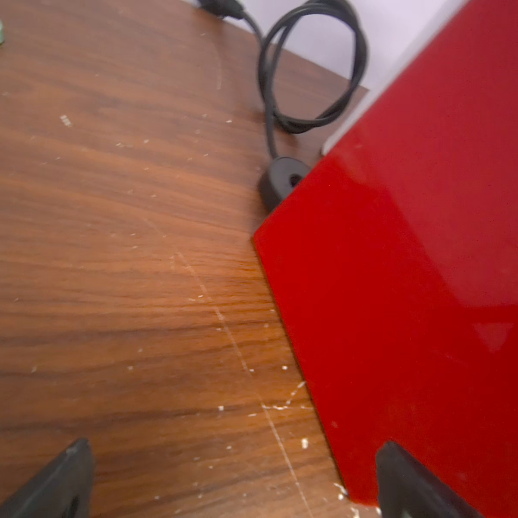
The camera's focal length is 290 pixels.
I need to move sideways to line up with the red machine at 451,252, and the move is 9 cm to the right.
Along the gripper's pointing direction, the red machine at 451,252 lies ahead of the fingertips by 5 cm.
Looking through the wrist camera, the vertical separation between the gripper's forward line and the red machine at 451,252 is 4 cm up.
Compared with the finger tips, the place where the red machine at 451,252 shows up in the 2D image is higher.
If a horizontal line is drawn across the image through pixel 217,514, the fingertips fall above it.
